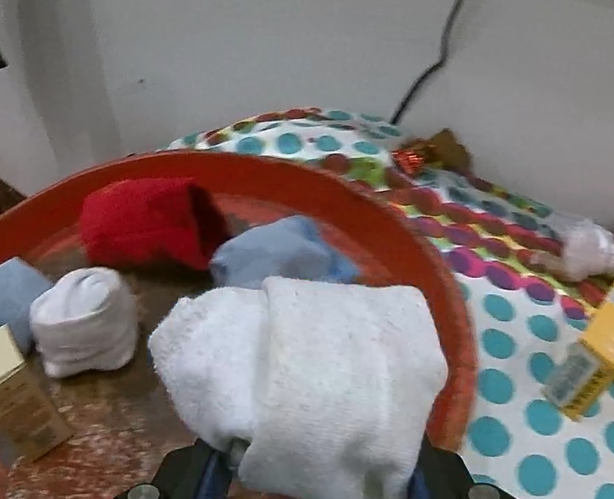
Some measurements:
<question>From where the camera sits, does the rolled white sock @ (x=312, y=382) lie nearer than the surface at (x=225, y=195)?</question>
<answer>Yes</answer>
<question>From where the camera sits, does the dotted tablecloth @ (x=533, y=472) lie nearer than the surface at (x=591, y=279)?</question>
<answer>Yes</answer>
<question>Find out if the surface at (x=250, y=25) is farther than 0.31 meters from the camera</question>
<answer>Yes</answer>
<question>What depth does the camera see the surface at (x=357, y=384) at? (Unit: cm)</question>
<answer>8.6 centimeters</answer>
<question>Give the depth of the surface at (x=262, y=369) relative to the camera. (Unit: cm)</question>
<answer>8.2 centimeters</answer>
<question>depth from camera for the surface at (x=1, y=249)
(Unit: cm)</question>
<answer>30.1 centimeters</answer>
